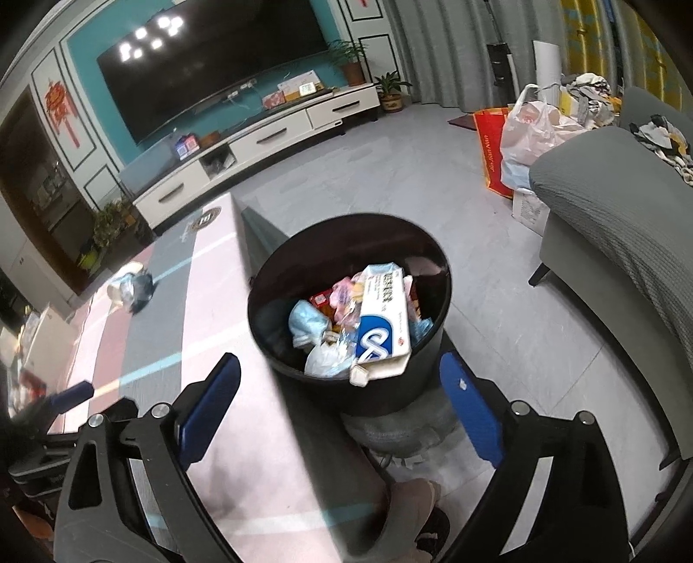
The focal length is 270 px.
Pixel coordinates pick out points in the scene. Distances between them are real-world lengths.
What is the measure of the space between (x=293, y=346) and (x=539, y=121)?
814 mm

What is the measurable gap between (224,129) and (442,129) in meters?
1.598

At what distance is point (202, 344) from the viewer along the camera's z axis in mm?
281

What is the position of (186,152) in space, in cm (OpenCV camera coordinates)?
(-110.1, -90.4, 147.7)

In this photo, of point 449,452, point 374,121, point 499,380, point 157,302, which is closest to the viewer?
point 157,302

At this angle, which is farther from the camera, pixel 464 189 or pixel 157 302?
pixel 464 189

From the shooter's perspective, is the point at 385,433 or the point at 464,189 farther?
the point at 464,189

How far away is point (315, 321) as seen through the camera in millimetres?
329

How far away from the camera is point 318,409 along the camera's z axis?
0.300 m

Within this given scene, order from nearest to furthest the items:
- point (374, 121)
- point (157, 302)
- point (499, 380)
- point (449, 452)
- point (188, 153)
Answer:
point (157, 302)
point (449, 452)
point (499, 380)
point (188, 153)
point (374, 121)

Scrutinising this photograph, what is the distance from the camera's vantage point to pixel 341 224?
34.7 centimetres

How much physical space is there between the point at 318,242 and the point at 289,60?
2019mm

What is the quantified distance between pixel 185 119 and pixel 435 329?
219.0cm

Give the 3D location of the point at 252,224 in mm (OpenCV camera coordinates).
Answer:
(-223, -141, 618)

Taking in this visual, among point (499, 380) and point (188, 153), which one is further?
point (188, 153)

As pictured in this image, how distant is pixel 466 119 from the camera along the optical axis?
152.3cm

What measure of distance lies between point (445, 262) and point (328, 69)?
7.349ft

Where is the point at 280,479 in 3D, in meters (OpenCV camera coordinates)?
(-0.050, 0.157, 0.165)

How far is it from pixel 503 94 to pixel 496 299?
1.312 meters

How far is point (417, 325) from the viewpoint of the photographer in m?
0.276

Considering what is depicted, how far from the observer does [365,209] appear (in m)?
1.085

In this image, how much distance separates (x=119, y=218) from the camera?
1492mm

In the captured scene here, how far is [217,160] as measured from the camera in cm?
161.9
